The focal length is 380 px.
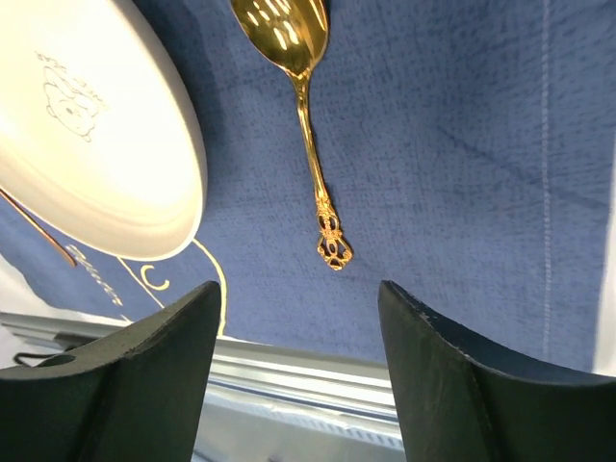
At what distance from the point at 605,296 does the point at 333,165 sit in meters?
0.137

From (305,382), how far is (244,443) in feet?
1.030

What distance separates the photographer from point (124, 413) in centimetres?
6.9

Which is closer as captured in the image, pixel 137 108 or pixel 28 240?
pixel 137 108

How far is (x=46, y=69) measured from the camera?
0.648ft

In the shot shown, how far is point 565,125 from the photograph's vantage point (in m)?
0.124

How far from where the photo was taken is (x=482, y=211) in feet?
0.516

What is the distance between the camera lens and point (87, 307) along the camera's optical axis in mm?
435

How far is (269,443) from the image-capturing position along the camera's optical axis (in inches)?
21.03

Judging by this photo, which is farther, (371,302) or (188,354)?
(371,302)

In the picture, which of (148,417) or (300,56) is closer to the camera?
(148,417)

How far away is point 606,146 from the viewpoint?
4.91 inches

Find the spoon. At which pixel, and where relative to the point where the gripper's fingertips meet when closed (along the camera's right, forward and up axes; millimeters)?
(306, 115), offset (3, 7, 69)

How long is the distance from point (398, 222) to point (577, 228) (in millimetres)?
71

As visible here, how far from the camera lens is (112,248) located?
0.259m

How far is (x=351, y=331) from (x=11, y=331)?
2.473 ft

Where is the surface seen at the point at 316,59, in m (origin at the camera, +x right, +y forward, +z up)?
(0.003, 0.137, 0.064)

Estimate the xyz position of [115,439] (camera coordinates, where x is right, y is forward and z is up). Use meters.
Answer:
(-0.034, 0.066, -0.037)
